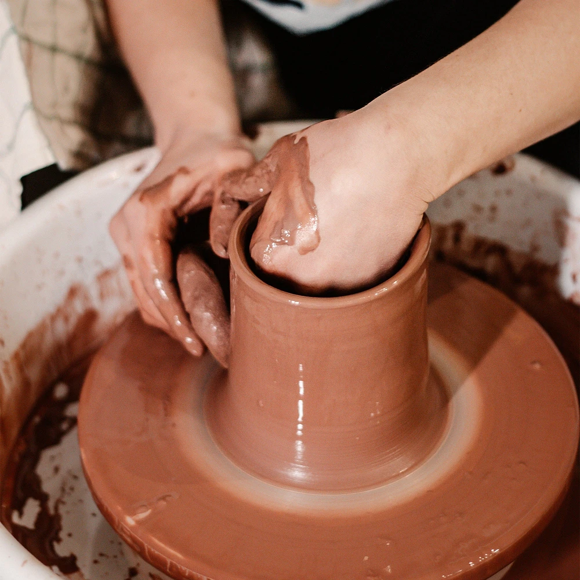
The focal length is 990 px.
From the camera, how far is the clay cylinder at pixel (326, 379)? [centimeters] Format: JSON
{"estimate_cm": 51.8}
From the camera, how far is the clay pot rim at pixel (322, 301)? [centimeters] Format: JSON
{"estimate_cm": 49.5}
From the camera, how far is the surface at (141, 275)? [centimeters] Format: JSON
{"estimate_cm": 63.2}
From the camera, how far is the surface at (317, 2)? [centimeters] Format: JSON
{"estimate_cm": 72.3}
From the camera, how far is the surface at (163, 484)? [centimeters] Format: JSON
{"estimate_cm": 55.2}
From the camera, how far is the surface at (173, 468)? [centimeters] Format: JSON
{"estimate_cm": 56.3}
